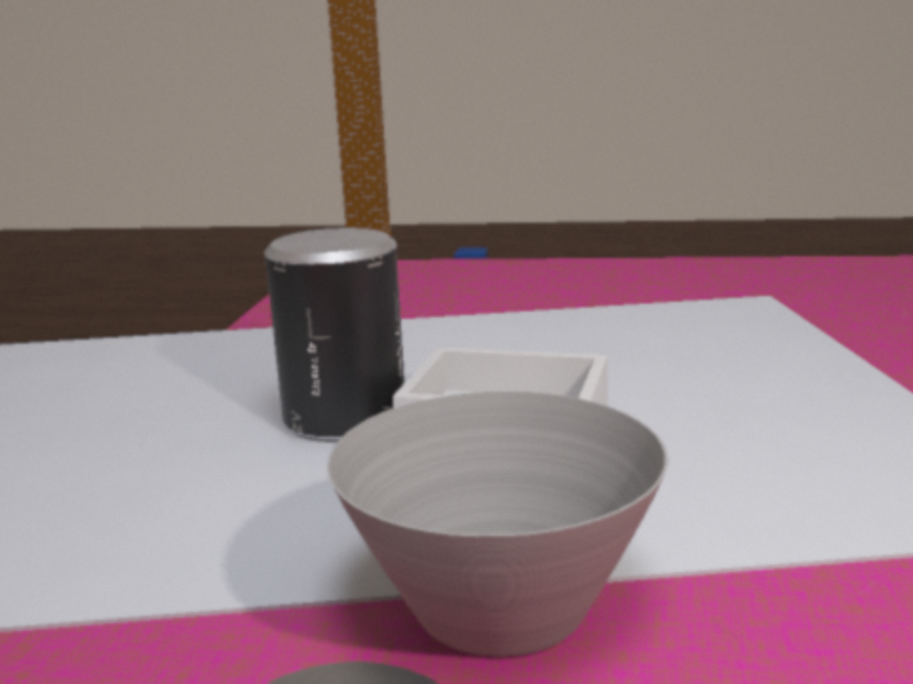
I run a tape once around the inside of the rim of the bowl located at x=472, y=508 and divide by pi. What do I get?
12.6 centimeters

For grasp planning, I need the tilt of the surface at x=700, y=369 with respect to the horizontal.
0°

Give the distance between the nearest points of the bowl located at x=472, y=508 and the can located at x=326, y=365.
11.7 centimeters

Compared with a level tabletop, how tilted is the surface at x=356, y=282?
90°

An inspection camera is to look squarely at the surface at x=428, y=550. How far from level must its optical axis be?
21°

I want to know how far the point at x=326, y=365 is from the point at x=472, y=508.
14.7 centimeters

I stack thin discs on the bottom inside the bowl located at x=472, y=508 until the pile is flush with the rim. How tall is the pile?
5.9 centimeters

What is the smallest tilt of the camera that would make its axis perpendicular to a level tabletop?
72°

